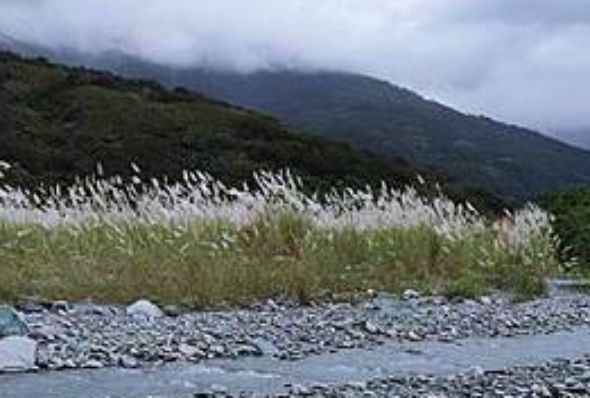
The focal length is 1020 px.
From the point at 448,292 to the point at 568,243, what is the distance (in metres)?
6.40

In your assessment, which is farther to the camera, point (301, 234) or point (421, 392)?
point (301, 234)

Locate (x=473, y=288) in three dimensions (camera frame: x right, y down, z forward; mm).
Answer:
(2037, 1025, 11566)

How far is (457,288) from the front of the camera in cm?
1155

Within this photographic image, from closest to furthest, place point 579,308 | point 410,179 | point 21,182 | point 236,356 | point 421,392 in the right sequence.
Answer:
point 421,392, point 236,356, point 579,308, point 21,182, point 410,179

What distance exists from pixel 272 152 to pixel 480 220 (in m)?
25.6

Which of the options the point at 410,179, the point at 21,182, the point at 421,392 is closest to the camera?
the point at 421,392

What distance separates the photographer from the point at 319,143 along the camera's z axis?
4083cm

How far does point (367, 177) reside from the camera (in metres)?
37.7

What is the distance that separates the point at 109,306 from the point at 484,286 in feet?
13.9

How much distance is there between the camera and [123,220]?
40.3ft

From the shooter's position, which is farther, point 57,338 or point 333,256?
point 333,256

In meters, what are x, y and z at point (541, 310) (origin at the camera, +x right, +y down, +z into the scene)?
(2.60, 1.19, 10.60)

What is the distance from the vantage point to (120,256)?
1161 cm

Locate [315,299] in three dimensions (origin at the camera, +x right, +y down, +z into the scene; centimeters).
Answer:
(23, 110, 1127)

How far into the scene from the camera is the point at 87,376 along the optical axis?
23.9 ft

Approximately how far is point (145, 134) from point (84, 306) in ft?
91.2

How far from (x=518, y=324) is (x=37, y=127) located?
3005cm

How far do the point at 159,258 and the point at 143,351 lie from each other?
11.5 feet

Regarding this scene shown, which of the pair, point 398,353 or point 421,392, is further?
point 398,353

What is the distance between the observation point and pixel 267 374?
292 inches

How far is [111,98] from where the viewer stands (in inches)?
1611

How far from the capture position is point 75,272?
36.8ft
